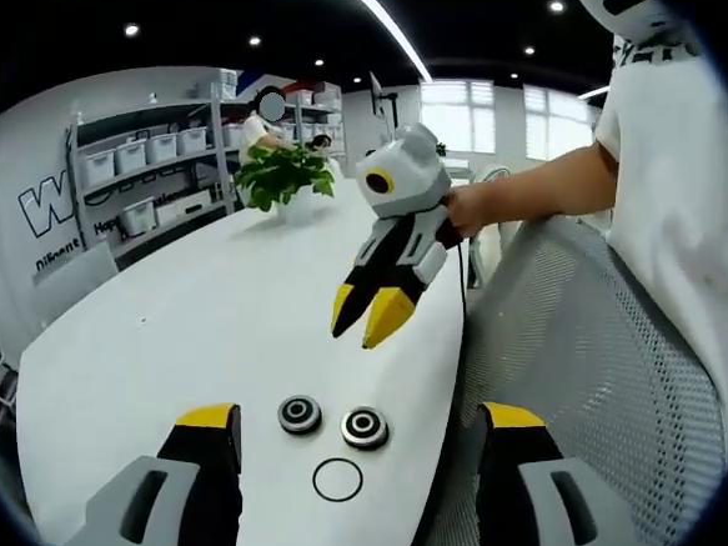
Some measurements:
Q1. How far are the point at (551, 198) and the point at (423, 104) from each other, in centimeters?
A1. 597 cm

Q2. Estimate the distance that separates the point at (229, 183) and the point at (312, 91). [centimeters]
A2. 226 cm

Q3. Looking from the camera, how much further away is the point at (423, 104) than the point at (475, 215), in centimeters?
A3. 459 cm

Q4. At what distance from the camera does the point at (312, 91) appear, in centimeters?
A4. 338 cm

